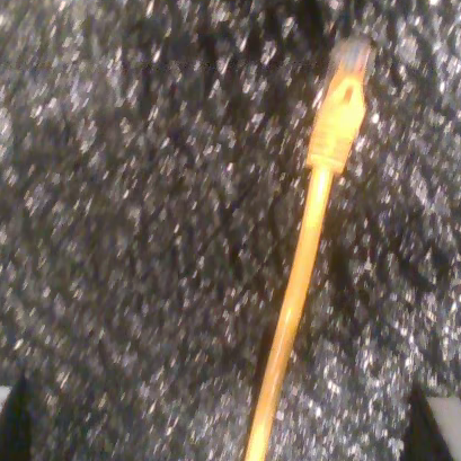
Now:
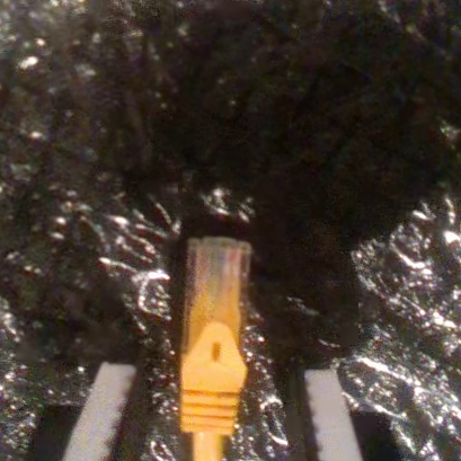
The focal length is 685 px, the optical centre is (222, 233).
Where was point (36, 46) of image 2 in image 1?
out of view
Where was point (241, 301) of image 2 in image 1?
[368, 76]
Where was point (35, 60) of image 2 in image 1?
out of view
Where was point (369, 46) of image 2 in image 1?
out of view
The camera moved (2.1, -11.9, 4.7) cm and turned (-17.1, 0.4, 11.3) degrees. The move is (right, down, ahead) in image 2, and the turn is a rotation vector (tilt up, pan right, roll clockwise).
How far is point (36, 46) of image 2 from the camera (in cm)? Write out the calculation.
In image 1: out of view, so can't triangulate
Estimated depth ≈ 11.3 cm
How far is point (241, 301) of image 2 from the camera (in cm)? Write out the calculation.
In image 1: (368, 76)
Lens distortion: small
With the camera's turn undone = (368, 76) rotated by (17.1, -0.4, -11.3) degrees = (322, -191)
Disparity in y = -191 − 301 = -492 px
Pixels from centre = -191 − 233 = -424 px
Depth = (focal length × move down − pixels from centre × move ahead) / disparity = (685 × (-11.9) − (-424) × 4.7) / (-492) = (-8151.5 − (-1992.8)) / (-492) = -6158.7 / (-492) = 12.5 cm
